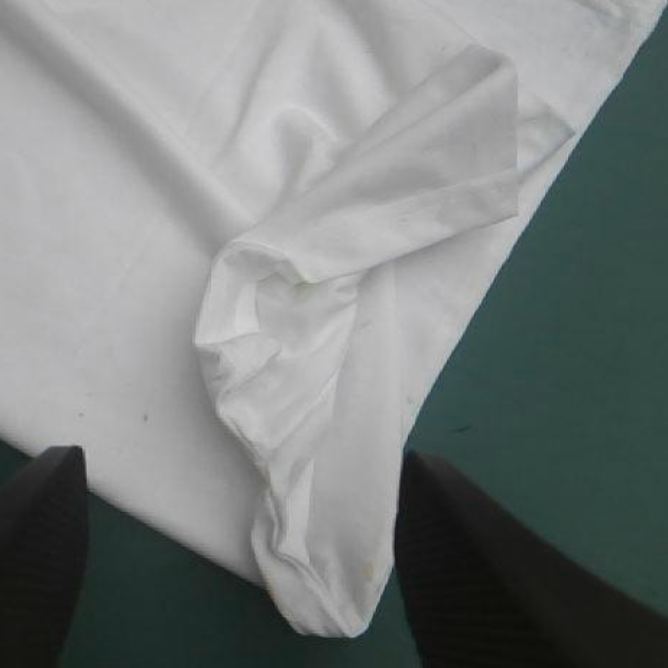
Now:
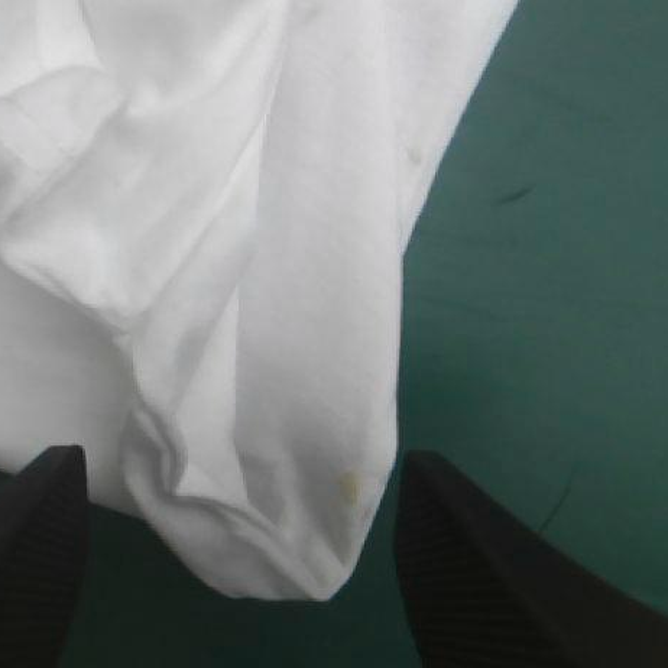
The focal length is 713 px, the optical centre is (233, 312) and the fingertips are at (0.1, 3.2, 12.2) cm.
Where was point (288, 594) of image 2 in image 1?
[331, 632]
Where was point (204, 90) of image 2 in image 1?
[312, 351]
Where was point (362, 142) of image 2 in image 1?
[383, 388]
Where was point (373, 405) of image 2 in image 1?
[384, 525]
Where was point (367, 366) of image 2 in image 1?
[382, 502]
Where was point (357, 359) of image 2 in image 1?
[377, 497]
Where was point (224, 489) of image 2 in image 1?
[302, 556]
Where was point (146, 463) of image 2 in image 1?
[265, 531]
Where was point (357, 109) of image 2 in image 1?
[382, 372]
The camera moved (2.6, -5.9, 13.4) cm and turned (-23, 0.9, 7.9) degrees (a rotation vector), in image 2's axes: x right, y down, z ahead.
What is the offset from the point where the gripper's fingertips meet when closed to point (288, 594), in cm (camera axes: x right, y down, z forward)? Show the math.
In image 1: (331, 632)
Lens distortion: small
With the camera's turn undone = (331, 632) rotated by (23, -0.9, -7.9) degrees = (332, 313)
Disparity in y = 313 - 594 = -281 px
Pixels from centre = 313 - 312 = 1 px
Depth = (focal length * move down - pixels from centre * move ahead) / disparity = (713 * (-5.9) - 1 * 13.4) / (-281) = (-4206.7 - 13.4) / (-281) = -4220.1 / (-281) = 15.0 cm
Right of the camera = (x - centre x) * depth / focal length = (288 - 233) * 15.0 / 713 = 1.2 cm
Down from the camera = (y - centre y) * depth / focal length = (594 - 312) * 15.0 / 713 = 5.9 cm
From the fingertips = (right, down, depth) - fingertips = (1.2, 5.9, 15.0) - (0.1, 3.2, 12.2) = (1.1, 2.7, 2.8) cm
Between the fingers? no
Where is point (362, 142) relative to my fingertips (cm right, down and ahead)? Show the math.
In image 1: (383, 388)
Lens distortion: small
With the camera's turn undone = (383, 388) rotated by (23, -0.9, -7.9) degrees = (367, 74)
Disparity in y = 74 - 142 = -68 px
Pixels from centre = 74 - 312 = -238 px
Depth = (focal length * move down - pixels from centre * move ahead) / disparity = (713 * (-5.9) - (-238) * 13.4) / (-68) = (-4206.7 - (-3189.2)) / (-68) = -1017.5 / (-68) = 15.0 cm
Right of the camera = (x - centre x) * depth / focal length = (362 - 233) * 15.0 / 713 = 2.7 cm
Down from the camera = (y - centre y) * depth / focal length = (142 - 312) * 15.0 / 713 = -3.6 cm
From the fingertips = (right, down, depth) - fingertips = (2.7, -3.6, 15.0) - (0.1, 3.2, 12.2) = (2.6, -6.8, 2.8) cm
Between the fingers? no
